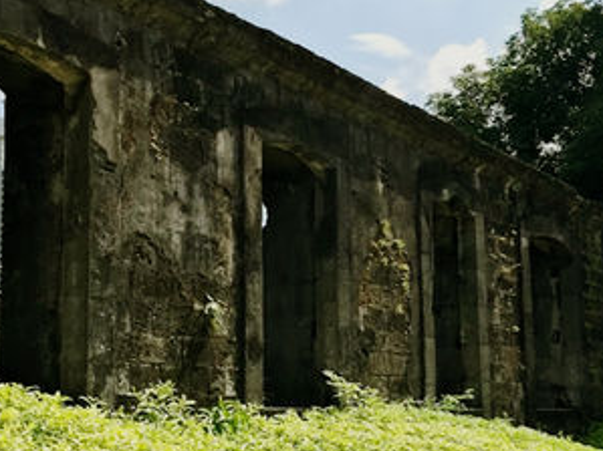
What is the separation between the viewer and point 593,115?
21364 millimetres

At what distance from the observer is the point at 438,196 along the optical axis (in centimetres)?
1275

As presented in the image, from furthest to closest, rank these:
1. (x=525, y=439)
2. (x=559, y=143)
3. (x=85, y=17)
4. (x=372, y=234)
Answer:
(x=559, y=143) > (x=372, y=234) > (x=525, y=439) > (x=85, y=17)

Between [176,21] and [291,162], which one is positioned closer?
[176,21]

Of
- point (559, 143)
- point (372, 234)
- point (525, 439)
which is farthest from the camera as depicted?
point (559, 143)

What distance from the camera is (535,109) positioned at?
2472 cm

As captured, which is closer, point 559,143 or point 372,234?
point 372,234

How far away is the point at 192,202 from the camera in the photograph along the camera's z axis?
28.5 ft

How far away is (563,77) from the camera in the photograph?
2475cm

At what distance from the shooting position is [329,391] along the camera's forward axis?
1034 cm

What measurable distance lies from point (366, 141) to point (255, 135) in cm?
220

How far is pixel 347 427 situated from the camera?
7911 millimetres

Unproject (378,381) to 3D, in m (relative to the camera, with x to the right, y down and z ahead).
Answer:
(0.86, 1.76, 11.00)

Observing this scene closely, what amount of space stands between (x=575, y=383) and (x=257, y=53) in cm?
925

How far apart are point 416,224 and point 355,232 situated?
56.3 inches

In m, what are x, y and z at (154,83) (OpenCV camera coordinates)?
(-1.24, -1.20, 8.46)

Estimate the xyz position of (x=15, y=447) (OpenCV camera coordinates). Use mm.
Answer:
(-1269, 990, 4373)

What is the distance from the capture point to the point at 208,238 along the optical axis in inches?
347

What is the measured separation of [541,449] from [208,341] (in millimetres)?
3008

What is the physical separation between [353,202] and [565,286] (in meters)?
6.54

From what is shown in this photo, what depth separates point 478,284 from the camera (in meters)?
13.5

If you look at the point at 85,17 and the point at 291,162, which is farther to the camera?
the point at 291,162

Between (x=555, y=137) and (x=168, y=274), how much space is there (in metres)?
18.0
